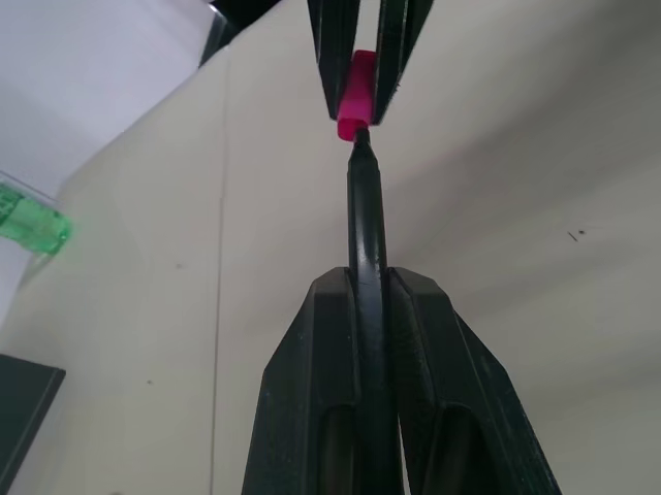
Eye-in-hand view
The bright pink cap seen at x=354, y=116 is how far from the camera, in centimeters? 11.3 centimeters.
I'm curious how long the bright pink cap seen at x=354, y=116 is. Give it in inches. 1.0 inches.
